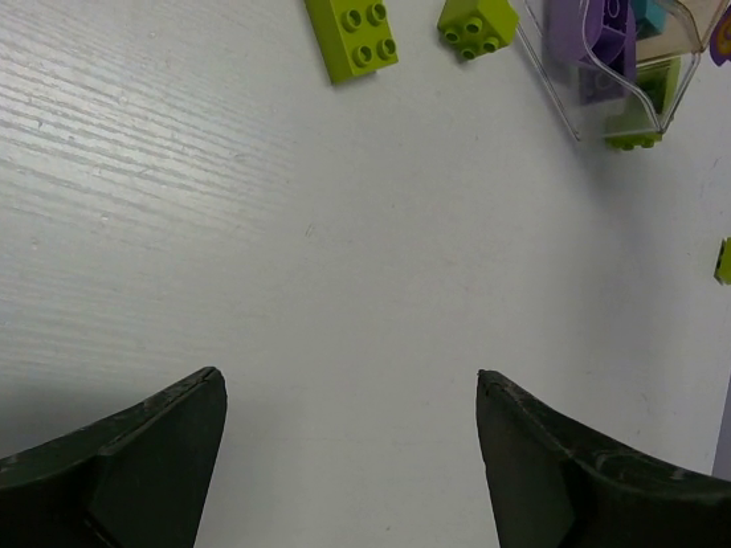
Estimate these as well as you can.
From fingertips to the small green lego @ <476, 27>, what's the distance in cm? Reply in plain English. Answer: 23.9 cm, roughly.
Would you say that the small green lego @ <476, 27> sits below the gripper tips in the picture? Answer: No.
